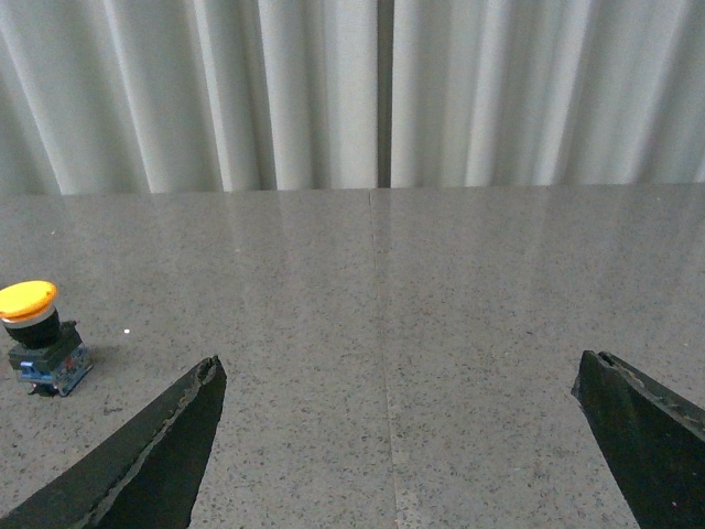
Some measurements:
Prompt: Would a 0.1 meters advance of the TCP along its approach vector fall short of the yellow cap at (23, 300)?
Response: yep

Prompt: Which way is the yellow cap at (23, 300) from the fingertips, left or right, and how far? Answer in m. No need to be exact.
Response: left 0.21 meters

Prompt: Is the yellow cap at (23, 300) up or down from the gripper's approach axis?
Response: down

